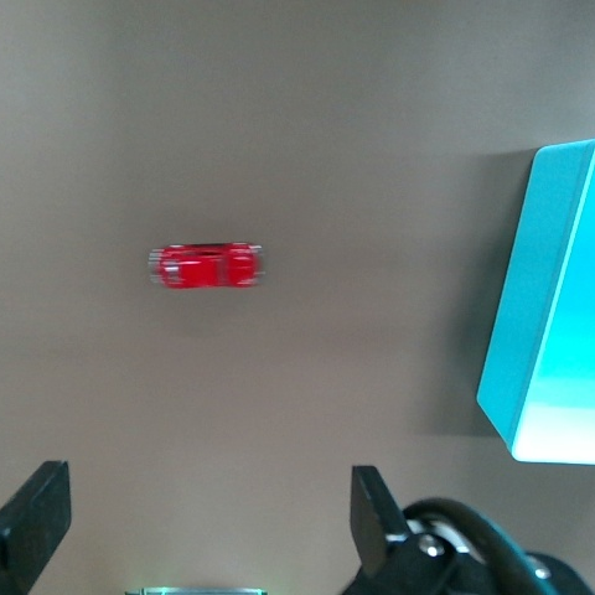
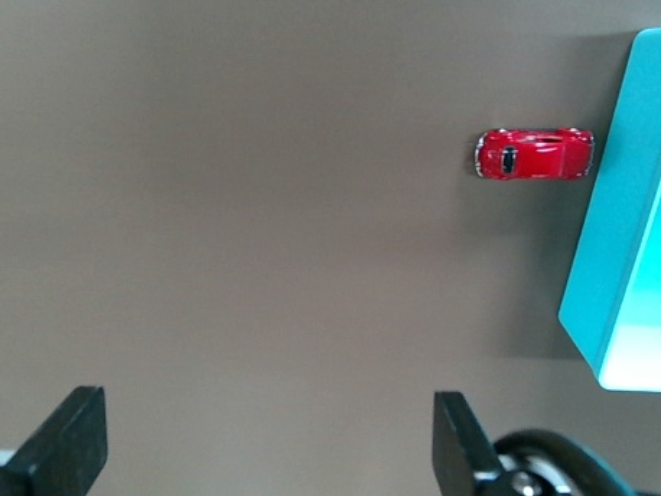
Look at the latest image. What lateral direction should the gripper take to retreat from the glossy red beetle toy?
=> left
